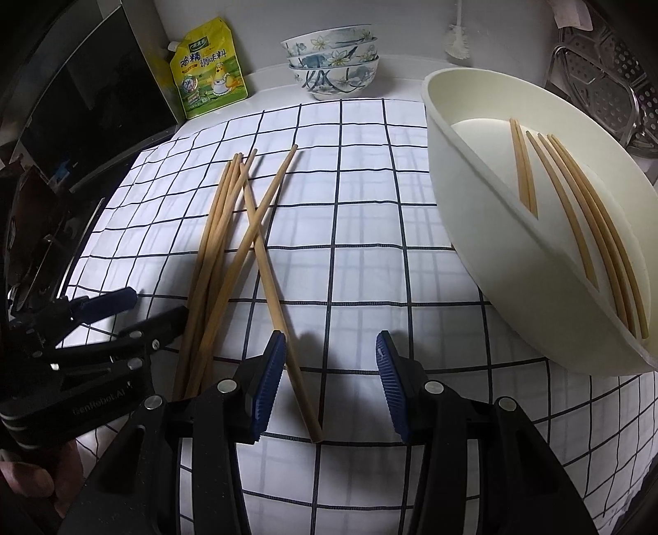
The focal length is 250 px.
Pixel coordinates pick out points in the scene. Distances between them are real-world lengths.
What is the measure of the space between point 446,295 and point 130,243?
0.951 feet

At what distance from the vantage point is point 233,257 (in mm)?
172

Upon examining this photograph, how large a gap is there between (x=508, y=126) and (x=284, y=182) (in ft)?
0.805

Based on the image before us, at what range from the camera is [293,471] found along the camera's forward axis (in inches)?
4.15

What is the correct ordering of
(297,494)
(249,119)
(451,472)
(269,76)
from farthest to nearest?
(269,76), (249,119), (297,494), (451,472)

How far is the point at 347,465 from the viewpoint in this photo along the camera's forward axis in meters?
0.105

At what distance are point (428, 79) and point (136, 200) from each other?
0.331m

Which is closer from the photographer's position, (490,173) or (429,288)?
(490,173)

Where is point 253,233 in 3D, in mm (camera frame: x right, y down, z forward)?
(-55, -34, 173)

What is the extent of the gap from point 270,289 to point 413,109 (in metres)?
0.243

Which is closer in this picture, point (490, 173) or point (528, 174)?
point (490, 173)

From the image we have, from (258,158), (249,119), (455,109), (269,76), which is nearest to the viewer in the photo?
(455,109)

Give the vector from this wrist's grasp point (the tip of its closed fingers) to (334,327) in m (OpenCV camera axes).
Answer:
(0.001, -0.010, 0.012)

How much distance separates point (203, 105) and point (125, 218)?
0.255 meters

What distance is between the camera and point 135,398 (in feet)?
0.245

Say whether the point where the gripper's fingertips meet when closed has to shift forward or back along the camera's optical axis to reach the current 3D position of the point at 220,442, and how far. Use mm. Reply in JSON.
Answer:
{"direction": "back", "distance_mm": 77}

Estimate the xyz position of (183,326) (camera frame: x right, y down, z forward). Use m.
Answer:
(-0.093, 0.029, 0.139)

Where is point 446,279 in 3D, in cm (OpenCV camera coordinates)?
(7.2, -0.1, 14.5)

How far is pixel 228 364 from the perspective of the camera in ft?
0.448

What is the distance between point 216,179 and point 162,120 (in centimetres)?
27.4

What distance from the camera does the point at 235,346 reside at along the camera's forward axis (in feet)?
0.463

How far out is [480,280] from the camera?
0.122 metres

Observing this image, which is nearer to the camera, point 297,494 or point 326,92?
point 297,494

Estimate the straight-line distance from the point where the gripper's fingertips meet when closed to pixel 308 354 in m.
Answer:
0.015

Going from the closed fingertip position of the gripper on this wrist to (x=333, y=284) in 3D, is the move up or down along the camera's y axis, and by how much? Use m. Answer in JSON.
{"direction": "up", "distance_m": 0.034}

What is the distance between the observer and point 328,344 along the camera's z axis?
137 mm

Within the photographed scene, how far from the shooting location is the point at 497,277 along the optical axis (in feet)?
0.333
